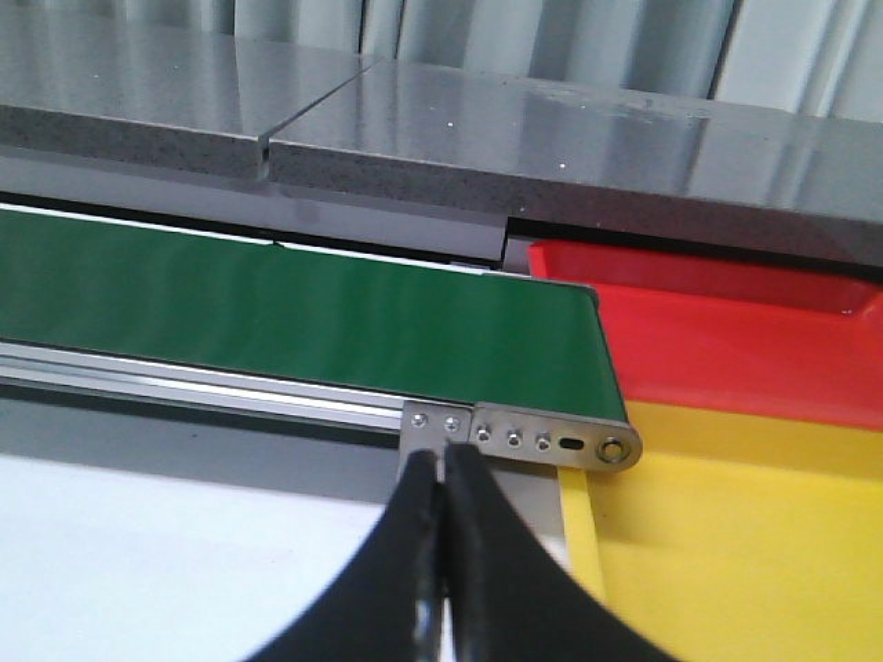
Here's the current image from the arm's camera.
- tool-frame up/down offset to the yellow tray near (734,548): Down by 16.4 centimetres
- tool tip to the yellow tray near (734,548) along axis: 19.0 centimetres
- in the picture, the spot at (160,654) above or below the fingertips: Below
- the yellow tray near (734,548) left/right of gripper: Right
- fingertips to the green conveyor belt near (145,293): 31.8 centimetres
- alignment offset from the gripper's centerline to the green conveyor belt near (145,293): Left by 16.8 centimetres, down by 5.2 centimetres
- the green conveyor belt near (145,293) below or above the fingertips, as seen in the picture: Above
